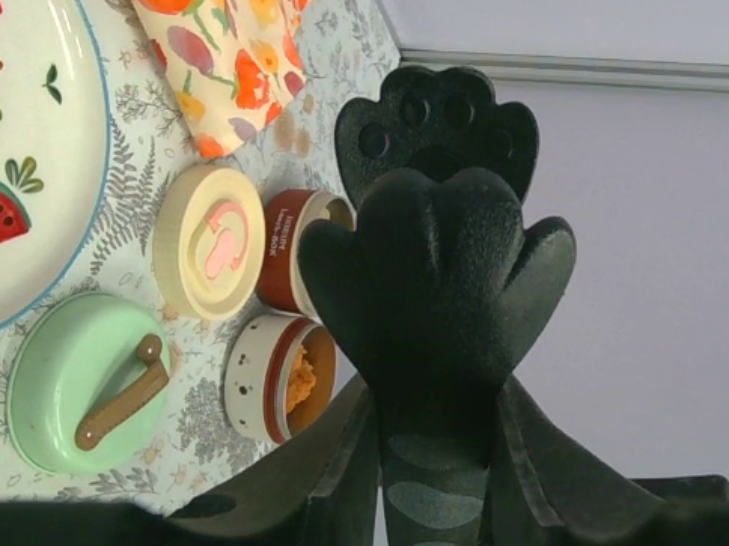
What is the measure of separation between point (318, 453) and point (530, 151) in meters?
0.075

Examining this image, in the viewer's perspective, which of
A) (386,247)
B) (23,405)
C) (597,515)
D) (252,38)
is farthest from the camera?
(252,38)

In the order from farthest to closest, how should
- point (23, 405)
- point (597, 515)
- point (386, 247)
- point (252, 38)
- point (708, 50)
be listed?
point (708, 50) → point (252, 38) → point (23, 405) → point (386, 247) → point (597, 515)

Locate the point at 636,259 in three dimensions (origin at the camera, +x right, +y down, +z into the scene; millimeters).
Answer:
(344, -18, 785)

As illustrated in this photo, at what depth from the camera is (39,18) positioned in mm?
344

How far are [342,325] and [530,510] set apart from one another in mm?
56

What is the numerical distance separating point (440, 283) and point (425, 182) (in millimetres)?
17

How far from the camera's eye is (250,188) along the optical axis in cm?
53.1

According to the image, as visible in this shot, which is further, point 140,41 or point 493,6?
point 493,6

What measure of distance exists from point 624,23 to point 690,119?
0.159 m

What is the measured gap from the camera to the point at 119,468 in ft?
1.478

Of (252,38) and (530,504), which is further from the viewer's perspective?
(252,38)

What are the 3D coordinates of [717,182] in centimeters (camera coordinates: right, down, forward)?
(45.0, -11.6, 77.9)

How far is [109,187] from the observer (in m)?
0.414

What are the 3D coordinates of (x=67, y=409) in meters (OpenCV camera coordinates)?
(-0.160, 0.075, 0.370)

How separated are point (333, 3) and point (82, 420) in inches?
18.87

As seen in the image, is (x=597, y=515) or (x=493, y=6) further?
(x=493, y=6)

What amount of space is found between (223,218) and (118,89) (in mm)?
121

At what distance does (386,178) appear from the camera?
11.1cm

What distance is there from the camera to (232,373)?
0.552 meters

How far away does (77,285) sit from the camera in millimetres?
401

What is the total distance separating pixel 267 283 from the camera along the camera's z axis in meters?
0.577

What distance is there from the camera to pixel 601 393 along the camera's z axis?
0.757 meters
